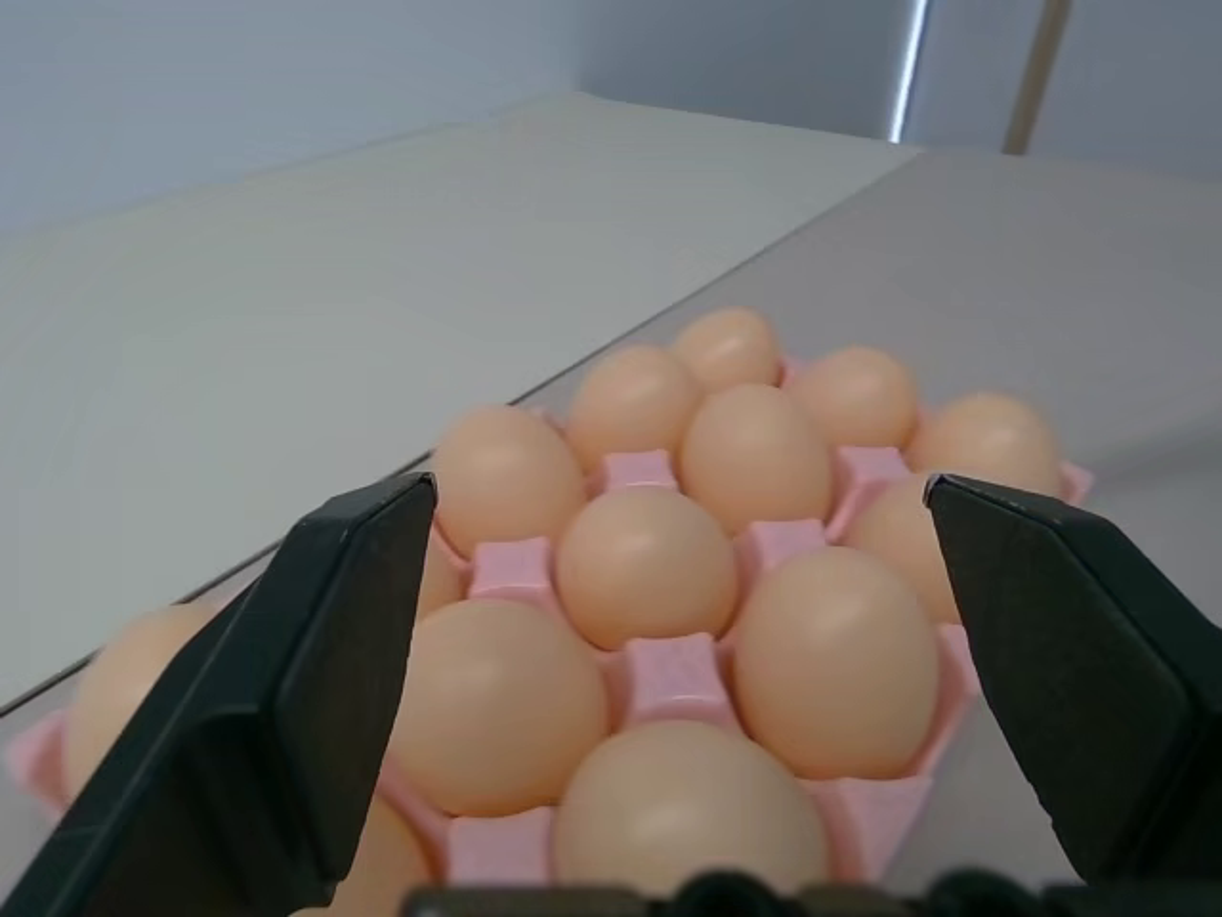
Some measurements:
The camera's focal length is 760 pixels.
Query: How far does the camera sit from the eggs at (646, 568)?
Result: 15.4cm
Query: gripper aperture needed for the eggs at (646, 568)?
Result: 3.9cm
